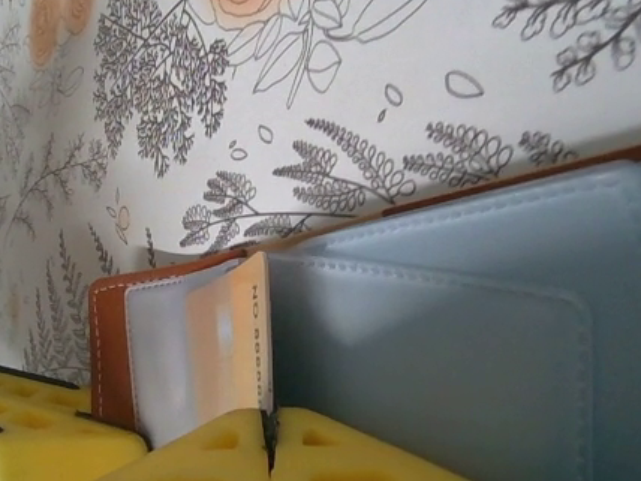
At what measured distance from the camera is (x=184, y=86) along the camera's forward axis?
0.15m

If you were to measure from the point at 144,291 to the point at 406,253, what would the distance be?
0.258 ft

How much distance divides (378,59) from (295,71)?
0.02m

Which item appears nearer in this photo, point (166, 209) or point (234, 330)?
point (234, 330)

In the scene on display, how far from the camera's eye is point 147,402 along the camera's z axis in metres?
0.15

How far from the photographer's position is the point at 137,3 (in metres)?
0.17

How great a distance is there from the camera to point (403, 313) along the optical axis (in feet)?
0.31

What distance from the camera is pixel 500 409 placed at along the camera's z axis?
0.08m

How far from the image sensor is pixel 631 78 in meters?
0.07

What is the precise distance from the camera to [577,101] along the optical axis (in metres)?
0.08

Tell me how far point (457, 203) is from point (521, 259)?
12 mm

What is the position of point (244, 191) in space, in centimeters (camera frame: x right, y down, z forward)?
(-1.7, -1.1, 12.9)

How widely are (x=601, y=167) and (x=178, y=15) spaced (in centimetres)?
11.6

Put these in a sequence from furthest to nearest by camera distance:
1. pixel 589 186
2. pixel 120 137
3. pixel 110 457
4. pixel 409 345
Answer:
pixel 120 137 > pixel 110 457 > pixel 409 345 > pixel 589 186

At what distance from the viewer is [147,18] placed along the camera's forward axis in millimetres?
163

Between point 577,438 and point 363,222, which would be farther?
point 363,222

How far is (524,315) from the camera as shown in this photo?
8.1 cm

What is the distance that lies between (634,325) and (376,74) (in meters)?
0.06

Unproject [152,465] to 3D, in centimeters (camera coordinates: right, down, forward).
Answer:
(-2.1, 2.8, 7.2)

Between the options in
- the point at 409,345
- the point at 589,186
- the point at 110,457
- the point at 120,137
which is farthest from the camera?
the point at 120,137

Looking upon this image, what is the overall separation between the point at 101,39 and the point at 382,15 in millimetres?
125

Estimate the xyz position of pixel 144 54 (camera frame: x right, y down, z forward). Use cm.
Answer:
(-5.1, -5.4, 16.5)

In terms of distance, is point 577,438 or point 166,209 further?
point 166,209
